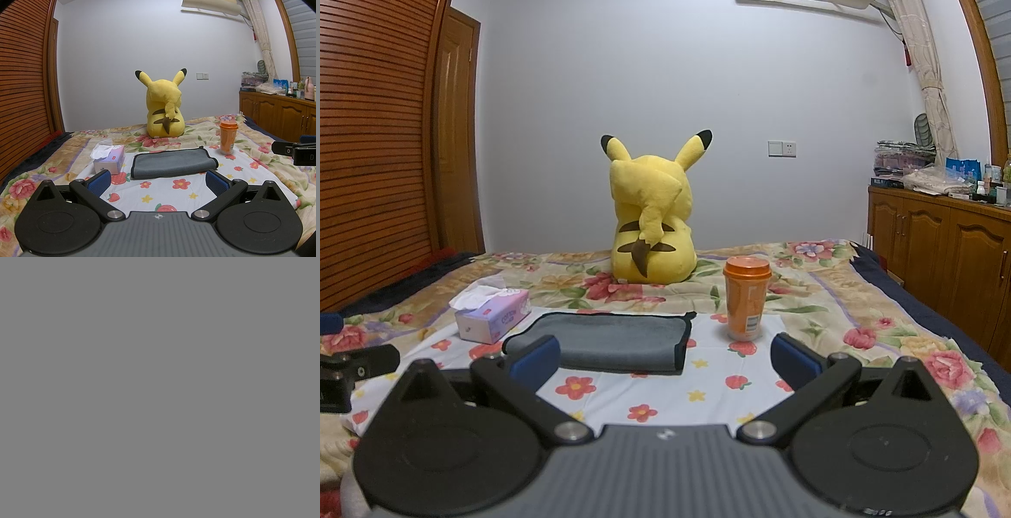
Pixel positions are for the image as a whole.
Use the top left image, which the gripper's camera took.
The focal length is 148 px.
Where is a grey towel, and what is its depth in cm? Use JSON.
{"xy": [174, 164], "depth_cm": 51.1}
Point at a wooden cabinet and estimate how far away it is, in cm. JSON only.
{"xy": [280, 116], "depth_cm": 113.2}
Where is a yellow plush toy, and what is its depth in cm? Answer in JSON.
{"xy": [165, 110], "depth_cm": 85.6}
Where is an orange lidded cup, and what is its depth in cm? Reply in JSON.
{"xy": [228, 137], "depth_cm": 55.6}
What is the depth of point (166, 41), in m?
1.60
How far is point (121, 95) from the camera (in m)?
1.76
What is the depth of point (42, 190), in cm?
6.8
